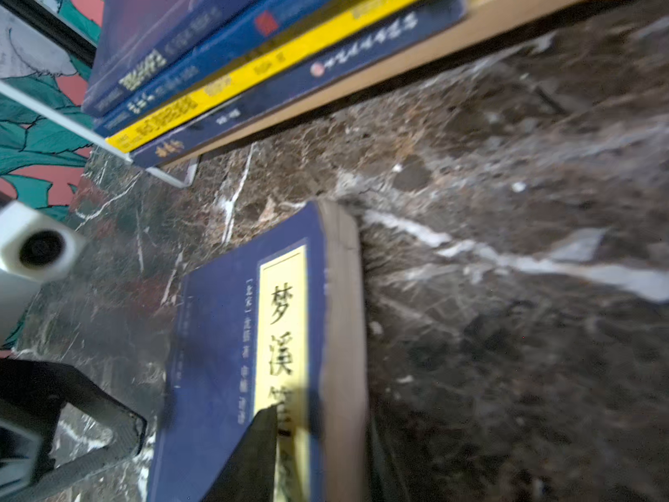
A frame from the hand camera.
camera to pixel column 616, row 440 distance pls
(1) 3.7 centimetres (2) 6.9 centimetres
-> 2
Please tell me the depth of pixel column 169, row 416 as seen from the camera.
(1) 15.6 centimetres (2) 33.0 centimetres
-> 1
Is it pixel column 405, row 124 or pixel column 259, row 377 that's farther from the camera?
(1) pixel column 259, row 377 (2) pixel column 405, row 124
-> 2
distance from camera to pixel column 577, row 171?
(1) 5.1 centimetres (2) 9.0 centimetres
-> 2
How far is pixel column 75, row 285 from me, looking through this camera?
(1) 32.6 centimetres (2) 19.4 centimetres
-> 1
